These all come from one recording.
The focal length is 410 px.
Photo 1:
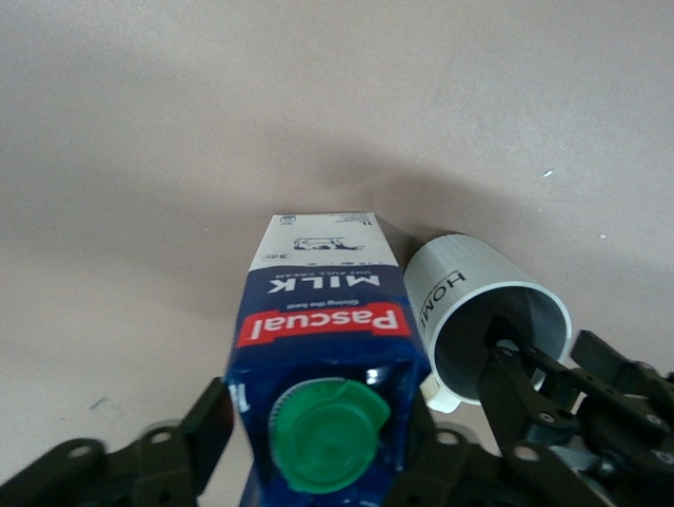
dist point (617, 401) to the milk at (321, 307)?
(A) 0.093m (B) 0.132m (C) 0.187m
B
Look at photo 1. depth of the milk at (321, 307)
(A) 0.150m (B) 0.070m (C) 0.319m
A
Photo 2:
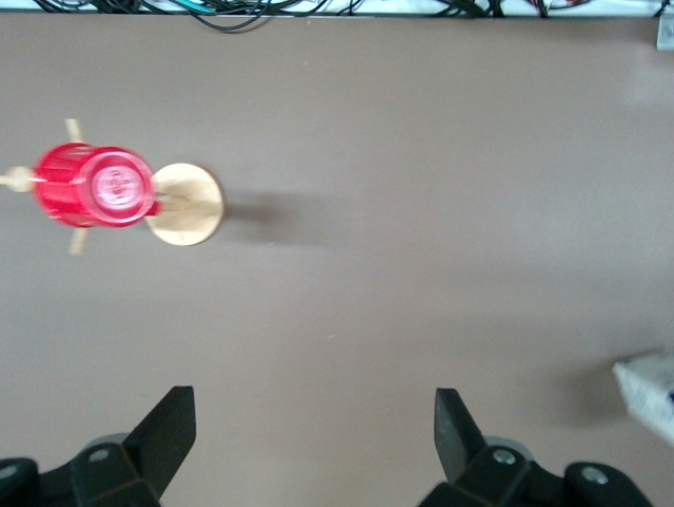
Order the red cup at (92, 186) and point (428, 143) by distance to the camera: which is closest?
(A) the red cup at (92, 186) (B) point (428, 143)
A
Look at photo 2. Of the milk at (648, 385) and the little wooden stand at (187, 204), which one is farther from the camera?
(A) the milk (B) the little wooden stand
B
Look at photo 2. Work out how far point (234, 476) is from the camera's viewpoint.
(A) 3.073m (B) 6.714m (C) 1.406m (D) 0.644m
D
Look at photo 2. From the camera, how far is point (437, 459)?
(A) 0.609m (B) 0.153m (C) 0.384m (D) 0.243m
A
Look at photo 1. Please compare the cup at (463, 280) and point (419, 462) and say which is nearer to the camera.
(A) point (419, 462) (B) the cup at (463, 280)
A
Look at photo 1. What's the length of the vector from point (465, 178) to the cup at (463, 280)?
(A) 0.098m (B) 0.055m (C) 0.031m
A
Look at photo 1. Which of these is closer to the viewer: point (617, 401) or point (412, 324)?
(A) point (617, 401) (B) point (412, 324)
B
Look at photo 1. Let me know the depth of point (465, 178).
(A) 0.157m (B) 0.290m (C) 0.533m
B
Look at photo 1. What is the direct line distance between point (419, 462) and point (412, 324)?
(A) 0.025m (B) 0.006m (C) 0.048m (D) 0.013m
C
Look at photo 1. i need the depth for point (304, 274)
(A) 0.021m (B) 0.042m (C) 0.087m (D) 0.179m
D
